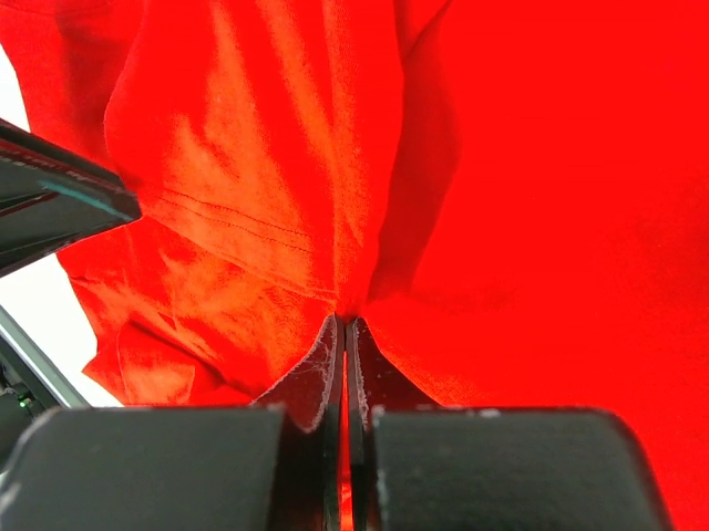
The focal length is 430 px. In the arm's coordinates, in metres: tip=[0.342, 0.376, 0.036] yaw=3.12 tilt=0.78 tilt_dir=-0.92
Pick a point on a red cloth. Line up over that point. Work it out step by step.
Red cloth: at (471, 176)
Going straight down, the gripper lands at: (363, 316)
Error right in the picture ≈ 0.036 m
Error up in the picture ≈ 0.051 m
Picture right, in the arm's axes = (cos(yaw), sin(yaw)) = (cos(3.12), sin(3.12)) = (-1.000, 0.022)
Picture up, in the arm's axes = (-sin(yaw), cos(yaw)) = (-0.022, -1.000)
Move = error right * picture right + error up * picture up = 0.036 * (-1.000, 0.022) + 0.051 * (-0.022, -1.000) = (-0.037, -0.050) m
New position = tip + move = (0.342, 0.376) + (-0.037, -0.050) = (0.305, 0.326) m
Length of the move = sqrt((-0.037)^2 + (-0.050)^2) = 0.062 m
Lined up before the move (within 0.02 m)? 0.062 >= 0.02, so no
